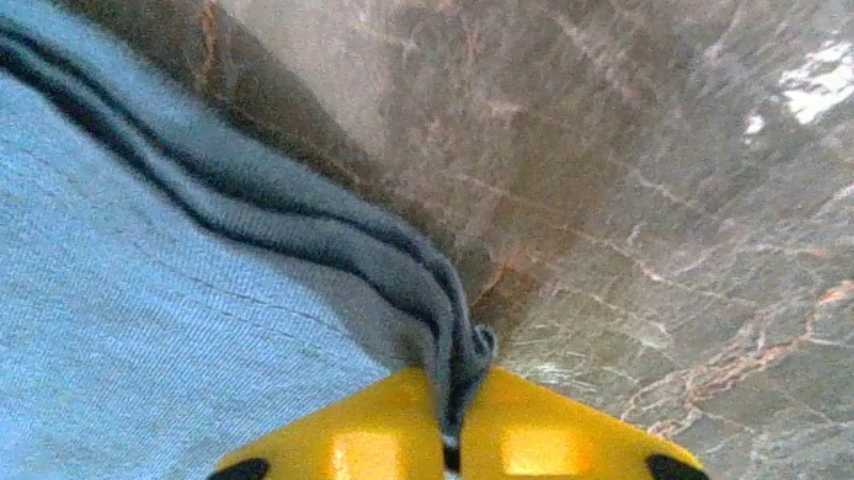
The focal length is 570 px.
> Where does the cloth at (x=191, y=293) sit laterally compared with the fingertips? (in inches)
1.6 in to the left
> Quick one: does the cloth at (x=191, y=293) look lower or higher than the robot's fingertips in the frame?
higher
